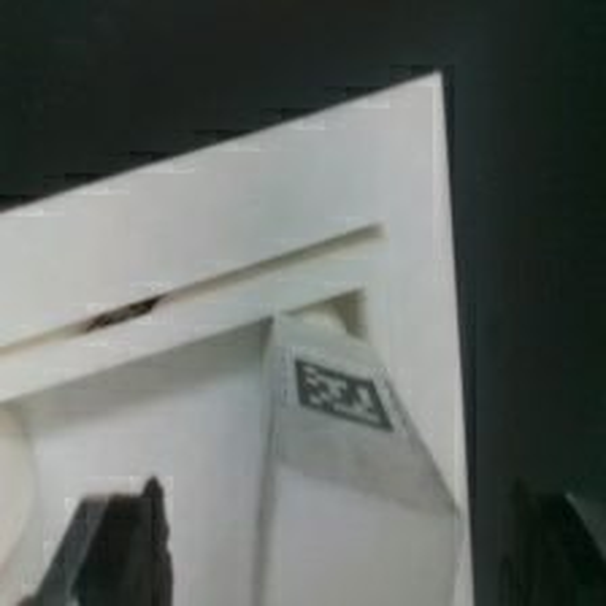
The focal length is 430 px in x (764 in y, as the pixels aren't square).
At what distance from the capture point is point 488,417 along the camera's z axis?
6.36 inches

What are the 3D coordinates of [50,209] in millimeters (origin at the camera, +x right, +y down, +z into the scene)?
(-70, -14, 116)

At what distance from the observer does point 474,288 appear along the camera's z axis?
15.6 centimetres

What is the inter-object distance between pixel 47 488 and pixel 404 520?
13.6 centimetres

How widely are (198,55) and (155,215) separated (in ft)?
0.129

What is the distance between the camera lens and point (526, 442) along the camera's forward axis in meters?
0.164

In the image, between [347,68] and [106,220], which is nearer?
[106,220]

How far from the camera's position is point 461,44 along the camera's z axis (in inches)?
5.75

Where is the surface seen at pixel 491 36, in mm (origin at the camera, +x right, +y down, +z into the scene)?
(63, -50, 146)

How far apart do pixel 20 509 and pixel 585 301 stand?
209 millimetres

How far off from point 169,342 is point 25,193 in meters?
0.062

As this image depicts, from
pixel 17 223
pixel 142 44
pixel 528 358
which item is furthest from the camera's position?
pixel 528 358

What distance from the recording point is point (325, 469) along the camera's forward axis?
0.238ft

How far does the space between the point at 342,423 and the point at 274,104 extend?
0.079m

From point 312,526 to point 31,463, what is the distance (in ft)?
0.414

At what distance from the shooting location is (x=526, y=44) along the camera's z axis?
5.81 inches

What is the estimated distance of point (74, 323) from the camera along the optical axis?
121 millimetres

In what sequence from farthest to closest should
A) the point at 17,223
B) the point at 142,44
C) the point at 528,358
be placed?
the point at 528,358, the point at 142,44, the point at 17,223

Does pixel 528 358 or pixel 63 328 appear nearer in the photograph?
pixel 63 328

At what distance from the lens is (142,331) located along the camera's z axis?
0.122 m

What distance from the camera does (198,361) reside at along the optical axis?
150 mm

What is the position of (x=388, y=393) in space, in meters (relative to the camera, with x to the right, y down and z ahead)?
(0.020, 0.013, 0.106)
